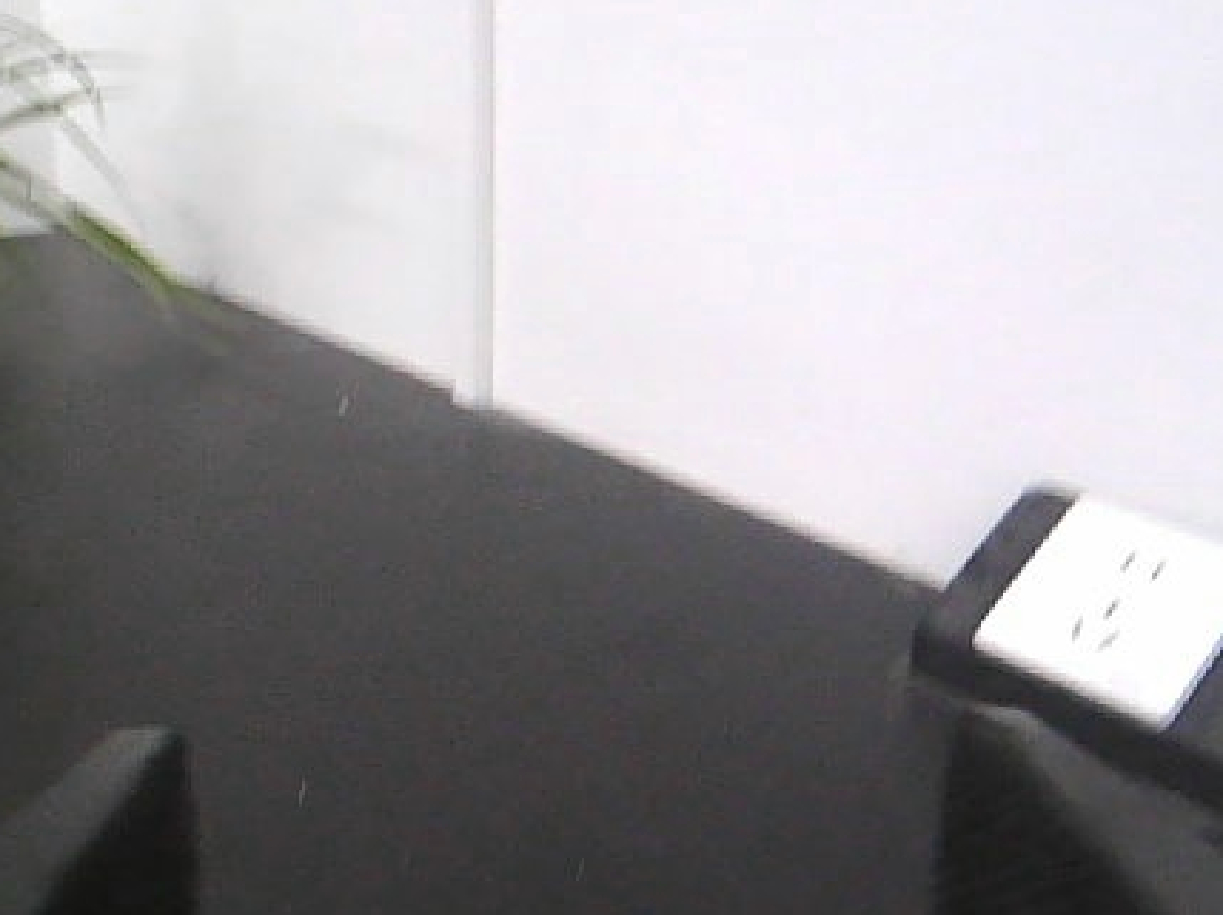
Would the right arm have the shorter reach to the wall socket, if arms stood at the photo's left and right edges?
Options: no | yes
yes
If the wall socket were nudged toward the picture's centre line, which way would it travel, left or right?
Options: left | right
left
